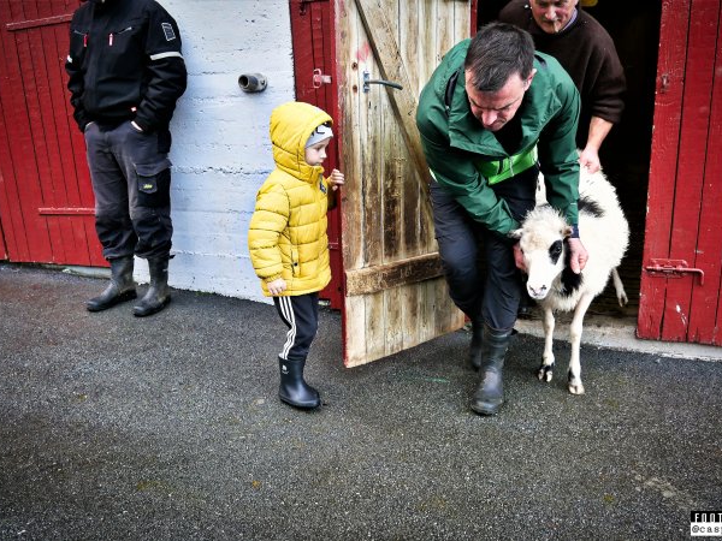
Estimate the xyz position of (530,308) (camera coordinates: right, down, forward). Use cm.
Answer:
(137, 31, 482)

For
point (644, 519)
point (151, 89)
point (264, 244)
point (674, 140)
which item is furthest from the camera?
point (151, 89)

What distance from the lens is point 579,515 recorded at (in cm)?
244

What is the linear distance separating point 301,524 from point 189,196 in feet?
11.2

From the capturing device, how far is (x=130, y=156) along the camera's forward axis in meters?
4.59

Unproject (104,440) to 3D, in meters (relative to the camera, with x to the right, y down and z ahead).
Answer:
(-1.32, 0.87, 3.09)

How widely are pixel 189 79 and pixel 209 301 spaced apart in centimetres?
183

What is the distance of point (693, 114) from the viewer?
363cm

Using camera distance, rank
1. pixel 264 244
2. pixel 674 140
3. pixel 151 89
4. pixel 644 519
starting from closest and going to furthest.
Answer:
pixel 644 519 → pixel 264 244 → pixel 674 140 → pixel 151 89

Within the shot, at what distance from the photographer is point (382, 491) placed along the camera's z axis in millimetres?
2634

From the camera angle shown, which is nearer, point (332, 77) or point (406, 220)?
point (332, 77)

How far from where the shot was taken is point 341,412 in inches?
130

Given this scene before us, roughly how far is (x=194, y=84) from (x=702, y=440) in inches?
170

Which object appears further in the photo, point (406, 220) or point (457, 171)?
point (406, 220)

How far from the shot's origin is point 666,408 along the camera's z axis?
3270 mm

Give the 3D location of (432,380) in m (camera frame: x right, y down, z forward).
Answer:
(0.44, 0.67, 3.66)

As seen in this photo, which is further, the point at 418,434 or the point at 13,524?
the point at 418,434

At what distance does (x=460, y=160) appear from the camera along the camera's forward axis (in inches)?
116

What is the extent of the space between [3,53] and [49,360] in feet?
11.0

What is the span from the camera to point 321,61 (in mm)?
4325

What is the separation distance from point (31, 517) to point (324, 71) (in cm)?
324

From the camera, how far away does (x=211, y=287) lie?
5269 millimetres

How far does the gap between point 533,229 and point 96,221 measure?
3.55 meters
